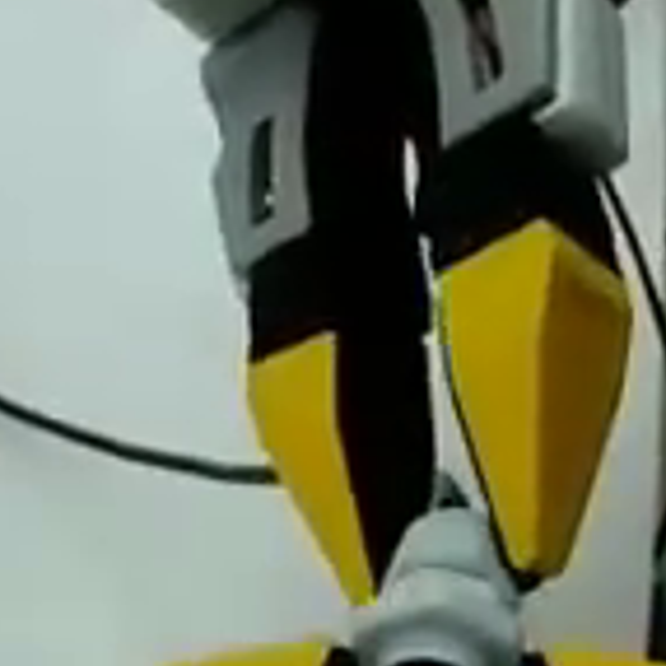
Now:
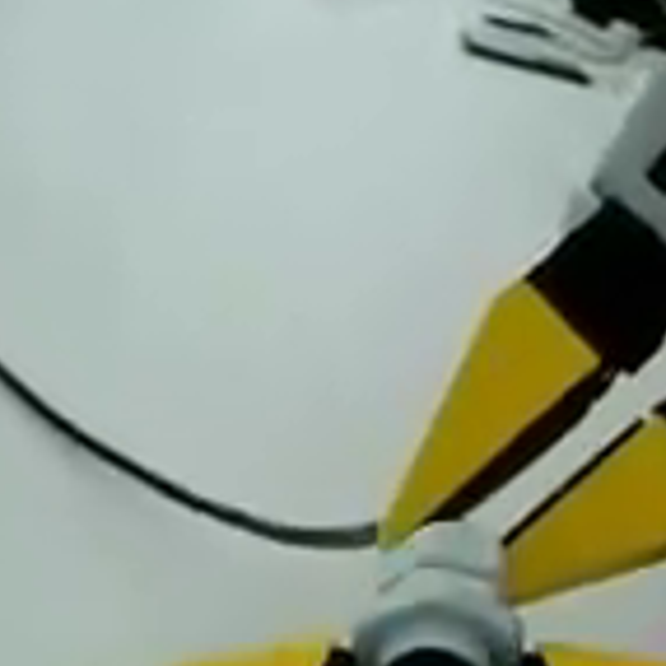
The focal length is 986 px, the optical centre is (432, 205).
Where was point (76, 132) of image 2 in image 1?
out of view
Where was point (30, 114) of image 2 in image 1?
out of view
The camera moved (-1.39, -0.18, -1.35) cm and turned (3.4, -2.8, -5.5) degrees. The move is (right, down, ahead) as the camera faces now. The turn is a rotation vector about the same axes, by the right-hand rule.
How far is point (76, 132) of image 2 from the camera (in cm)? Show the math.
Match in image 1: out of view, so can't triangulate
Depth ≈ 64.5 cm
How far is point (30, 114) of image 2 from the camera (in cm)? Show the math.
Match in image 1: out of view, so can't triangulate
Depth ≈ 64.7 cm
